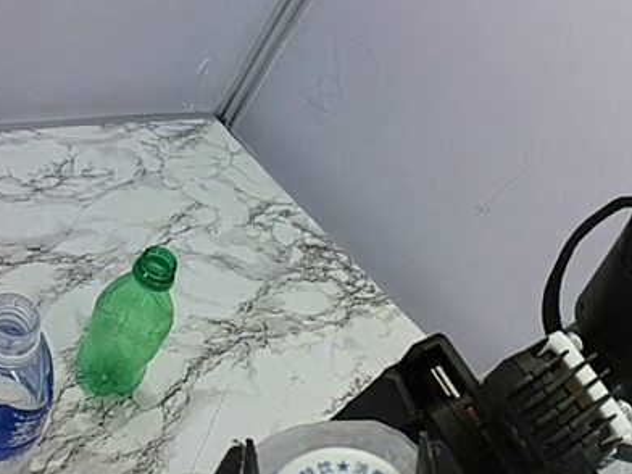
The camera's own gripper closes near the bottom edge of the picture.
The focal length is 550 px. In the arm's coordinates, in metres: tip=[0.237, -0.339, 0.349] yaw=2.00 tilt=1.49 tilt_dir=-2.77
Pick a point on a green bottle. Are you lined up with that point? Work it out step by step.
Green bottle: at (133, 318)
Going straight down, the gripper lands at: (339, 471)
Error right in the picture ~ -0.032 m
Error up in the picture ~ 0.218 m
Picture right, in the arm's axes = (cos(yaw), sin(yaw)) = (cos(2.00), sin(2.00)) = (-0.416, 0.909)
Picture up, in the arm's axes = (-sin(yaw), cos(yaw)) = (-0.909, -0.416)
Move = error right * picture right + error up * picture up = -0.032 * (-0.416, 0.909) + 0.218 * (-0.909, -0.416) = (-0.185, -0.120) m
Goal = tip + move = (0.237, -0.339) + (-0.185, -0.120) = (0.052, -0.459) m
Distance to move = sqrt((-0.185)**2 + (-0.120)**2) = 0.221 m
Lined up (within 0.02 m)? 0.221 >= 0.02, so no
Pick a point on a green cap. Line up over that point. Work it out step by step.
Green cap: at (153, 270)
Going straight down, the gripper lands at: (339, 471)
Error right in the picture ~ -0.033 m
Error up in the picture ~ 0.233 m
Picture right, in the arm's axes = (cos(yaw), sin(yaw)) = (cos(2.00), sin(2.00)) = (-0.416, 0.909)
Picture up, in the arm's axes = (-sin(yaw), cos(yaw)) = (-0.909, -0.416)
Move = error right * picture right + error up * picture up = -0.033 * (-0.416, 0.909) + 0.233 * (-0.909, -0.416) = (-0.198, -0.127) m
Goal = tip + move = (0.237, -0.339) + (-0.198, -0.127) = (0.039, -0.466) m
Distance to move = sqrt((-0.198)**2 + (-0.127)**2) = 0.235 m
Already lined up (within 0.02 m)? 0.235 >= 0.02, so no
